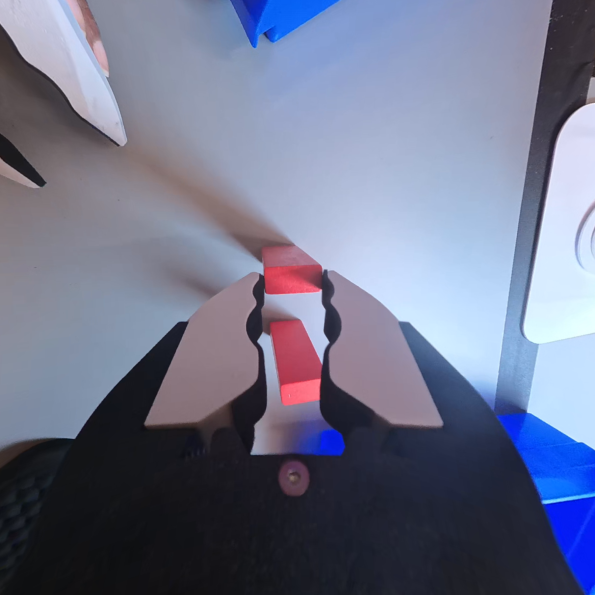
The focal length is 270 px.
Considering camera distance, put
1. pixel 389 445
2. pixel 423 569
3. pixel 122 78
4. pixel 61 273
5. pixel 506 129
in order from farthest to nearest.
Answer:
1. pixel 506 129
2. pixel 61 273
3. pixel 122 78
4. pixel 389 445
5. pixel 423 569

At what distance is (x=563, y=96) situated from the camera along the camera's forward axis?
0.22 meters

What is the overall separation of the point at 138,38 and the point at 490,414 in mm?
259

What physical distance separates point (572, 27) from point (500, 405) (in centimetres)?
35.9

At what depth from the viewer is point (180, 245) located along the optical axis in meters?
0.20

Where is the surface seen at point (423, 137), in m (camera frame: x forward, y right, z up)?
(0.210, 0.100, 0.128)

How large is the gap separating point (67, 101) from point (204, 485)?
16.9 cm

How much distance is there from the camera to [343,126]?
0.650 feet

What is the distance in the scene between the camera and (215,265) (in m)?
0.21

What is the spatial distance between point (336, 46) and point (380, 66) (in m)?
0.04

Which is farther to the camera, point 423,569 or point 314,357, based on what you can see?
point 314,357

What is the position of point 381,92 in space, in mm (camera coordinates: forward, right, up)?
(195, 63, 153)

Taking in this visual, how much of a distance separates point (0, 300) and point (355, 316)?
0.26m

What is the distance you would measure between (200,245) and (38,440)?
22.8 centimetres

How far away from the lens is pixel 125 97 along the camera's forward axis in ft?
0.56

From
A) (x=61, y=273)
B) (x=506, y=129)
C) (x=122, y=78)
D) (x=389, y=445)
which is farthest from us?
(x=506, y=129)

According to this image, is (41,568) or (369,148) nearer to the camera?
(41,568)

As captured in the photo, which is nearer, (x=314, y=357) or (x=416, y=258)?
(x=314, y=357)

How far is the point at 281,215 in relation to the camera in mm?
210

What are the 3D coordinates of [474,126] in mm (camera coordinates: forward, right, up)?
(215, 144, 139)

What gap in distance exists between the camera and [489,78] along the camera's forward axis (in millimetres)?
205

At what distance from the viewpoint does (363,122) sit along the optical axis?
199 mm

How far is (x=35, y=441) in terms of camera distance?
233 mm
